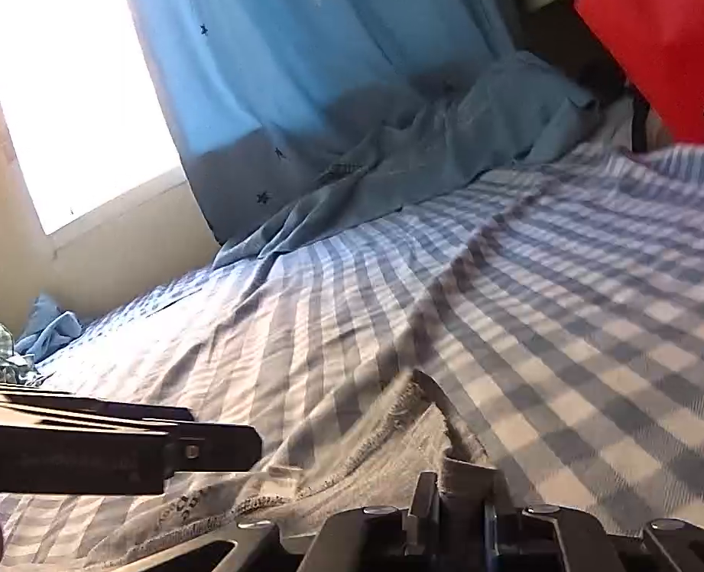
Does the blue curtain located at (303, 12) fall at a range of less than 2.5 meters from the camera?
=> Yep.
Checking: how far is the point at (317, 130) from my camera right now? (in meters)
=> 1.460
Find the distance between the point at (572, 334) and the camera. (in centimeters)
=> 31.6
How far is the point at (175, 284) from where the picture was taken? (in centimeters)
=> 140.1
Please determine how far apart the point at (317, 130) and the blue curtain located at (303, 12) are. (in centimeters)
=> 33.0
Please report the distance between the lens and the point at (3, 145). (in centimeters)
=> 140.4
